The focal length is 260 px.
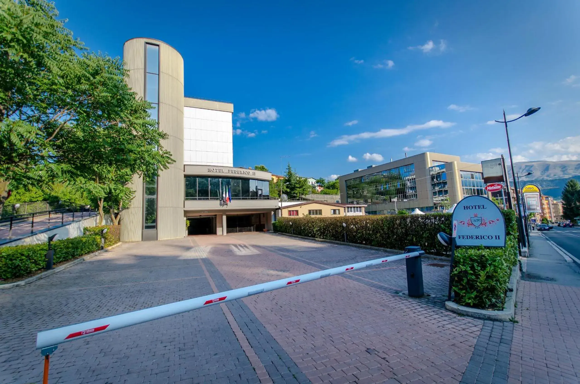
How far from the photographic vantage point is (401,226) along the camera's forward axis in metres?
12.9

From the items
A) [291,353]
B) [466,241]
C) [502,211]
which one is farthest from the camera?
[502,211]

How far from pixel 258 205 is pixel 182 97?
50.5ft

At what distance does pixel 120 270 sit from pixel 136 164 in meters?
4.39

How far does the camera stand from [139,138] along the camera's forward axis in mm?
9914

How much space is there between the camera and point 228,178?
33.0 m

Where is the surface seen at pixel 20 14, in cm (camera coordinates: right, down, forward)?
(-600, -395, 582)

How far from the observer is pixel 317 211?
3947 cm

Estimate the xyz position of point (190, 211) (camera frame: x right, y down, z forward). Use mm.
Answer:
(-12093, 2405, 31719)

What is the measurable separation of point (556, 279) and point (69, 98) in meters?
15.2

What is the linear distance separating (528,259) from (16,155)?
19.1m

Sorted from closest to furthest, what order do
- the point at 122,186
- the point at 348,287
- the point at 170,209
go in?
the point at 348,287 < the point at 122,186 < the point at 170,209

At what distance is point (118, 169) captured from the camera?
10.0 meters

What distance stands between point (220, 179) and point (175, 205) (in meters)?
7.09

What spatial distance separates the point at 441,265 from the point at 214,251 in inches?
469

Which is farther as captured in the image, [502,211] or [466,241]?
[502,211]

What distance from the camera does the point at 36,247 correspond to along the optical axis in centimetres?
960

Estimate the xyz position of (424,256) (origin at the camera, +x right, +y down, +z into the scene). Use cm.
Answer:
(571, 276, 1111)

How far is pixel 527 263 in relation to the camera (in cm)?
1070

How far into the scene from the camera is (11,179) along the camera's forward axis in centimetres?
694

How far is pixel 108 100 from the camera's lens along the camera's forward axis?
8.02 meters

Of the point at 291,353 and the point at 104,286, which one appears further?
the point at 104,286

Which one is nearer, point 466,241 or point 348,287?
point 466,241
